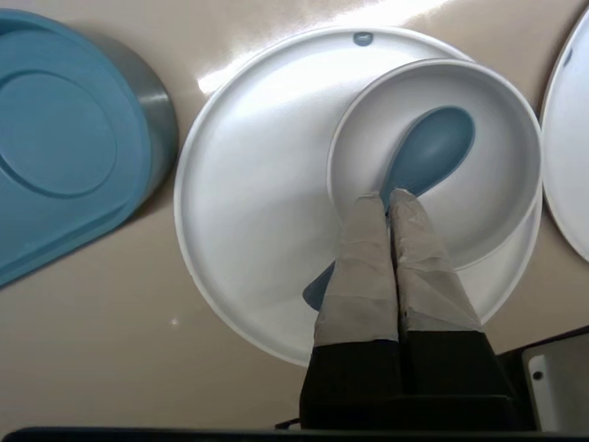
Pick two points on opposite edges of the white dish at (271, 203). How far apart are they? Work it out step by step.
Physical size: about 20.9 cm
Edges: (214, 311), (364, 28)
Size in pixels = sqrt((364 - 214)^2 + (311 - 28)^2) = 320 px
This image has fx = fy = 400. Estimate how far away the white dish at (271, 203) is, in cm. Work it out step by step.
Depth = focal length * physical size / size in pixels = 400 * 20.9 / 320 = 26.1 cm
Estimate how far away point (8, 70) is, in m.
0.207
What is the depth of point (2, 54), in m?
0.203
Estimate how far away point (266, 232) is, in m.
0.274
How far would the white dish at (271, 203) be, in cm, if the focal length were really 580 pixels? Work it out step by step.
Depth = focal length * physical size / size in pixels = 580 * 20.9 / 320 = 37.9 cm
